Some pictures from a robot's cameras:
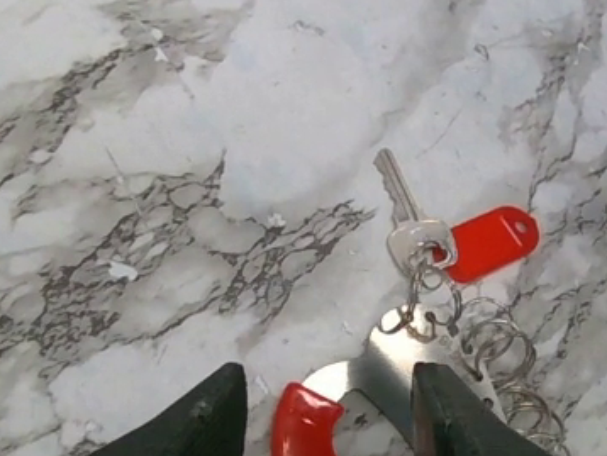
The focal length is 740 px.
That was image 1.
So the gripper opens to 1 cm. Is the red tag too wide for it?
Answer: Yes.
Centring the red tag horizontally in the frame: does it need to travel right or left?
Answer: left
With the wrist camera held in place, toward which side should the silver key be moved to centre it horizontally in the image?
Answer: left
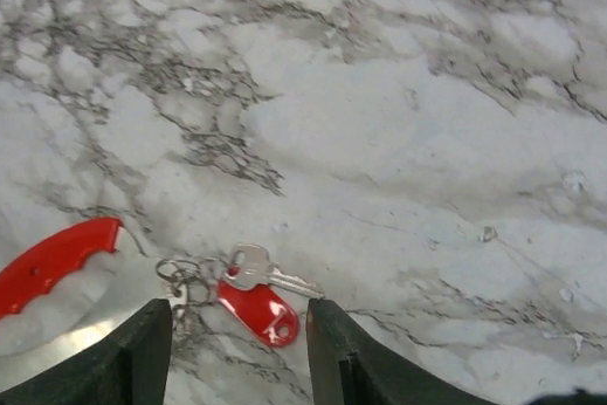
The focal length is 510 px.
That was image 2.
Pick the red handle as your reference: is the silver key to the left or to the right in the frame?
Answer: right
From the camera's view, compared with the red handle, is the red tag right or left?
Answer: right
